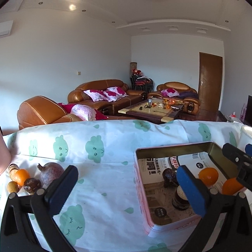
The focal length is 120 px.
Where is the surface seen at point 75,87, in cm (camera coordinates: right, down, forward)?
(-117.9, -89.8, 247.3)

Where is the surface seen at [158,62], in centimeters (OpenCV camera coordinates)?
(115.0, -233.8, 378.0)

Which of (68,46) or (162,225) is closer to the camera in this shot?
(162,225)

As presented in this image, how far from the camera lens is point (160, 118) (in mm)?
1419

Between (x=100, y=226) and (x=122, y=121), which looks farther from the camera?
(x=122, y=121)

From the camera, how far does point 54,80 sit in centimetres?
198.0

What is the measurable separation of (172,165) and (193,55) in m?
4.441

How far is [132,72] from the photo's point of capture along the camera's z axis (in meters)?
4.106

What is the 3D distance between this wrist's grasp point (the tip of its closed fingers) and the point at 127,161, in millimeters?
125

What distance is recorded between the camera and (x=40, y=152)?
0.813ft

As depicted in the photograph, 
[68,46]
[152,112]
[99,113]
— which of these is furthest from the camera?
[68,46]

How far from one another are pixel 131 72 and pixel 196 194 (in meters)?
4.533

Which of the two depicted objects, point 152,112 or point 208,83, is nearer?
point 152,112

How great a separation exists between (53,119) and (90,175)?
949mm

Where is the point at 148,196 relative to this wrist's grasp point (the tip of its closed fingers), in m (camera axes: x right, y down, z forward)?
(0.035, 0.069, 0.034)

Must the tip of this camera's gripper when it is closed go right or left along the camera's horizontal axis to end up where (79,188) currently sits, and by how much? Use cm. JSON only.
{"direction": "left", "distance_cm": 8.2}

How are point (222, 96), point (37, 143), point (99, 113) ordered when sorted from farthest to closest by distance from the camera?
point (222, 96) → point (99, 113) → point (37, 143)

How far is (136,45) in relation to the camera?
386.5cm

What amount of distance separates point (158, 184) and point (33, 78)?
8.029 feet

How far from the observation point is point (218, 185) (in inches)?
6.15

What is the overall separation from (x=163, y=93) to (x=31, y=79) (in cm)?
333.9

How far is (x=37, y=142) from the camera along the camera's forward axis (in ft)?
0.820

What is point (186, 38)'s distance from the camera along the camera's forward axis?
294.2 centimetres

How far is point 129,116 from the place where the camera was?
63.45 inches

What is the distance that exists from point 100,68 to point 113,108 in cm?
154.5

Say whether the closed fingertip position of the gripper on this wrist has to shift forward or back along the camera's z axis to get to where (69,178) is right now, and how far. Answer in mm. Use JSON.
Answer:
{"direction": "back", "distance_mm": 45}

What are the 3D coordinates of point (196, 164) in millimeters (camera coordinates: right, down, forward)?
(157, 83, 220)
